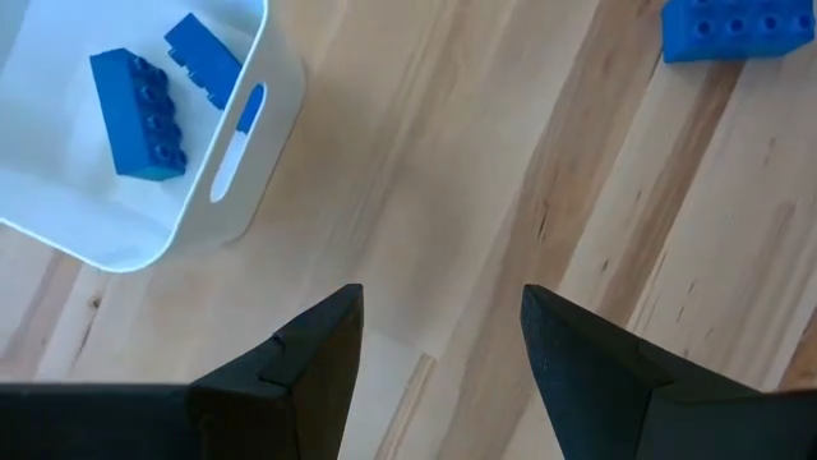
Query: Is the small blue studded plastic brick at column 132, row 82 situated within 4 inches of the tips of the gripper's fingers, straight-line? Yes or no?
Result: no
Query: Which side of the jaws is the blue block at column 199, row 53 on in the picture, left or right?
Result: left
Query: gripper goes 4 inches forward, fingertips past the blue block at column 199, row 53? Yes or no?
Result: no
